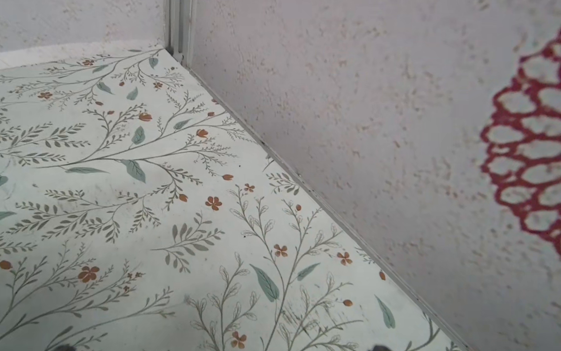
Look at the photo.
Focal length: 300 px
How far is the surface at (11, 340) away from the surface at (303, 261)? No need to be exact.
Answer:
23 centimetres
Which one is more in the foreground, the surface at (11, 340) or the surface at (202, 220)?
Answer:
The surface at (11, 340)
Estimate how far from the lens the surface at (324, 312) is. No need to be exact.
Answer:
25 centimetres
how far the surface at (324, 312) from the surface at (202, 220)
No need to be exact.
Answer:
13 centimetres
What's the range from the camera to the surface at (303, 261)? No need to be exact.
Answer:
28 centimetres
